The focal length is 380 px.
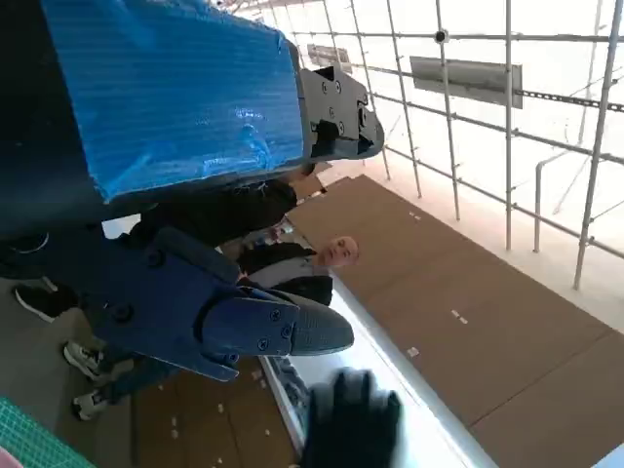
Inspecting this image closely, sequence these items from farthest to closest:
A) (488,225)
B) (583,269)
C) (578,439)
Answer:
(488,225) > (583,269) > (578,439)

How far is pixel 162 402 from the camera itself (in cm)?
230.8

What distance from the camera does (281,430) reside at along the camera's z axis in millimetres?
1922

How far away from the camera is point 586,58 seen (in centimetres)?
227.8

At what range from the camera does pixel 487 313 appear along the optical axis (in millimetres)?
2059

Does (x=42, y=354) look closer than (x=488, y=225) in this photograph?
Yes

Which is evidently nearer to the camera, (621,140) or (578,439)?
(578,439)

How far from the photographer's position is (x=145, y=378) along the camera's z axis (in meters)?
1.918

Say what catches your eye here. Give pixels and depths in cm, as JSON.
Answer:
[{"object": "person", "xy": [293, 268], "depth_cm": 199.2}]

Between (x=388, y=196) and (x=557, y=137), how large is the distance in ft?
4.190

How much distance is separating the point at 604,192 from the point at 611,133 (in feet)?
1.471

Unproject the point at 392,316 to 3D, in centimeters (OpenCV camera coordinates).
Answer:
(48.4, 47.5, 227.1)

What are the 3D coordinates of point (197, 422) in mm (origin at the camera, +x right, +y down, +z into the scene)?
(-628, 1032, 2105)

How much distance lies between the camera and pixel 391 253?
2687mm

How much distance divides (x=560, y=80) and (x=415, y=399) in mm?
2216

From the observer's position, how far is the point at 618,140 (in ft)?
7.686

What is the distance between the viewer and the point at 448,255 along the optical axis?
8.169 feet

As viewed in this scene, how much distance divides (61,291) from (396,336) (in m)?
1.809
